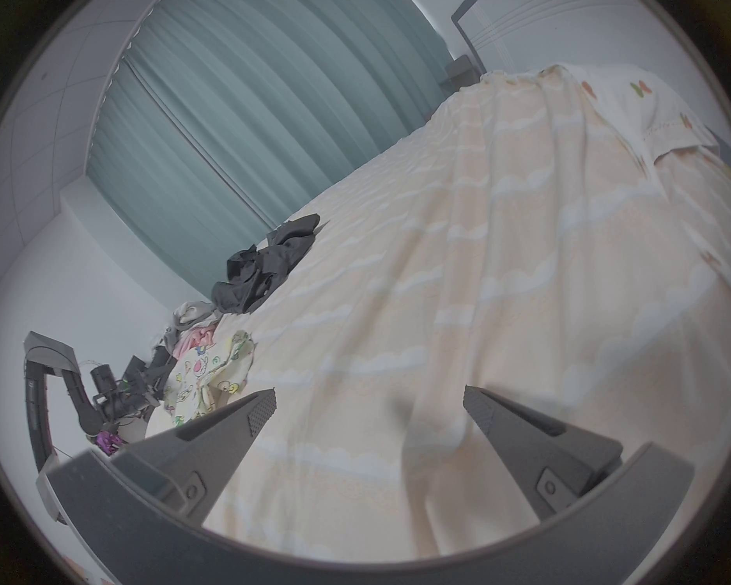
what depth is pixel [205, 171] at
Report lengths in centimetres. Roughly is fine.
117 cm or so.
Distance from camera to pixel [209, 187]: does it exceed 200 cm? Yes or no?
No
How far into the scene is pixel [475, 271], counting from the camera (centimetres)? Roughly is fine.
It's 15 cm away.
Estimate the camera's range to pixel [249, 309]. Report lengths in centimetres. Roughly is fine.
Close to 44 cm.
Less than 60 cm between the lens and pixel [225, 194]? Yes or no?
No
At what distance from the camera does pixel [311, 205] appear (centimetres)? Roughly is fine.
Looks like 101 cm.
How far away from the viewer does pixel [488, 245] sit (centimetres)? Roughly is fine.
14 cm, roughly.
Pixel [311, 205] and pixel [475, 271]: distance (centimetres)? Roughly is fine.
Somewhere around 104 cm.
